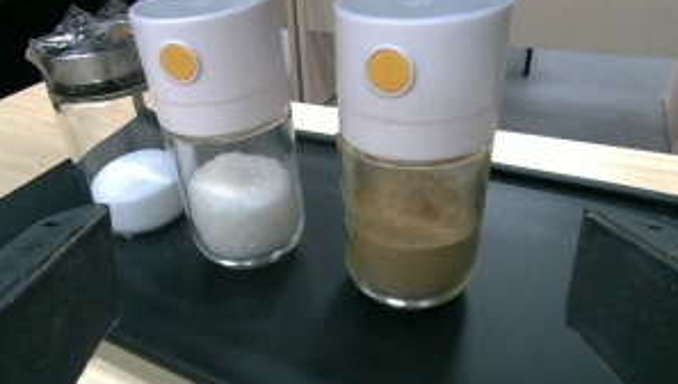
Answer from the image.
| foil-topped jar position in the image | <122, 184> |
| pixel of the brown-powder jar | <416, 225> |
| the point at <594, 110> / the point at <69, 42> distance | 197.0 cm |
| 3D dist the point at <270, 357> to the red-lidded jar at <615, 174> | not visible |
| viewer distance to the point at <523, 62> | 227.6 cm |
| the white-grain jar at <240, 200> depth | 22.1 cm |
